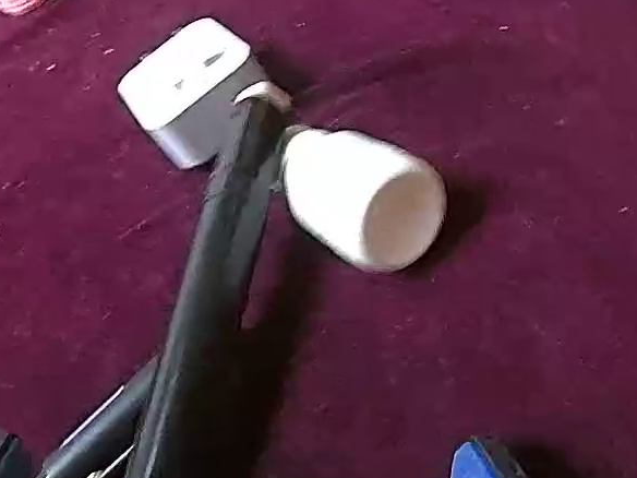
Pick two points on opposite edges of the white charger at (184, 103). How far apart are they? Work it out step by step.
True span ≈ 4.4 cm
Opposite edges: (148, 136), (248, 45)
Span in pixels = √((248 − 148)² + (136 − 45)²) = 135 px
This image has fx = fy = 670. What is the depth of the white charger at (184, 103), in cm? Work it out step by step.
Distance = focal length × true span / span in pixels = 670 × 4.4 / 135 = 21.8 cm
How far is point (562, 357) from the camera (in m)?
0.124
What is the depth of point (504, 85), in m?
0.174
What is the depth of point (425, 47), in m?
0.201
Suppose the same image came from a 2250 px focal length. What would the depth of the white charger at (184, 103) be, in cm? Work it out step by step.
Distance = focal length × true span / span in pixels = 2250 × 4.4 / 135 = 73.3 cm
